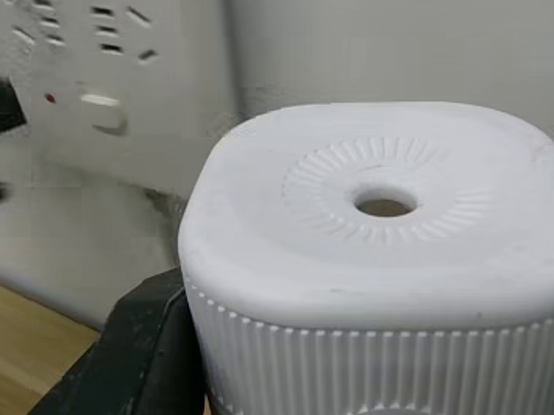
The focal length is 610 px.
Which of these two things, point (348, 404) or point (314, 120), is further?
point (314, 120)

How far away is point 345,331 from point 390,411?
0.040 ft

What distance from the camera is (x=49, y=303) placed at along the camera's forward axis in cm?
45.0

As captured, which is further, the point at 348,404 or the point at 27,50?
the point at 27,50

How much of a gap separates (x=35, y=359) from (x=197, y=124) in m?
0.239

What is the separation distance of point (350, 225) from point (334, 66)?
144 millimetres

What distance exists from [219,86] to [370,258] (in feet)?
0.538

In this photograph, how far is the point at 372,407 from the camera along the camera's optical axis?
0.230ft

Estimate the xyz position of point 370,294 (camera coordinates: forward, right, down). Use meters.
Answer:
(0.066, 0.010, 0.009)

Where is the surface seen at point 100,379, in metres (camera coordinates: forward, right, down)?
(0.068, -0.019, 0.019)

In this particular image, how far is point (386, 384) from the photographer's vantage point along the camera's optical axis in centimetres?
6.9

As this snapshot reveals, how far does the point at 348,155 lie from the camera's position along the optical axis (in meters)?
0.097

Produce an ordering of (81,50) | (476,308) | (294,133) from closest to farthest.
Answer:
(476,308) → (294,133) → (81,50)

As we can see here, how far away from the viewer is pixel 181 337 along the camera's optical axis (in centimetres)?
8.1

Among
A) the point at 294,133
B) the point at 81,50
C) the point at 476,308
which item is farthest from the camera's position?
the point at 81,50

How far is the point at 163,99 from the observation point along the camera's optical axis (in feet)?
0.778

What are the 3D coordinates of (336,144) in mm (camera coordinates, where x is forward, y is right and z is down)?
(100, 10, -10)

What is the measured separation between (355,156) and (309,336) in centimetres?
3.8

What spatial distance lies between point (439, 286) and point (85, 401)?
0.130ft

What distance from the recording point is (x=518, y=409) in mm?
72

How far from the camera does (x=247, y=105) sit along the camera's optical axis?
238mm

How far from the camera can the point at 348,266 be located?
0.227 feet

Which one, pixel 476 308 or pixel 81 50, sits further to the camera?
pixel 81 50
